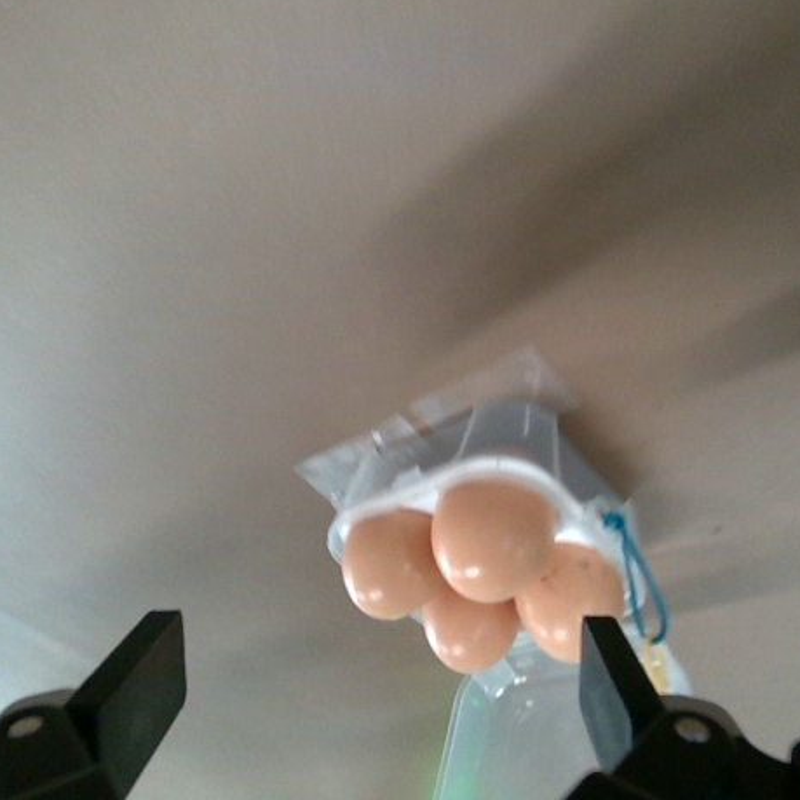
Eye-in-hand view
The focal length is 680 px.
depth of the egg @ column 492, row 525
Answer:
about 22.0 cm
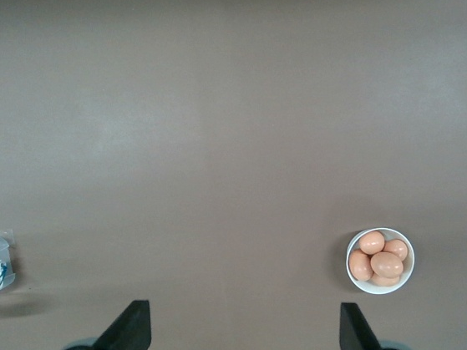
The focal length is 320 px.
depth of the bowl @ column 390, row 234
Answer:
about 57.3 cm
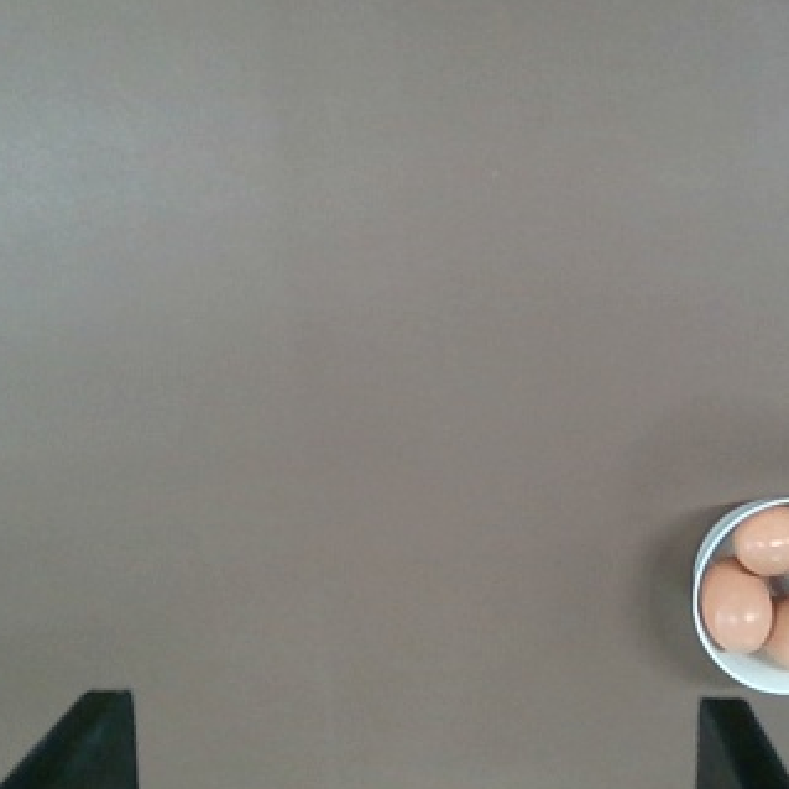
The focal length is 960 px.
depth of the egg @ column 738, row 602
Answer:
about 55.1 cm
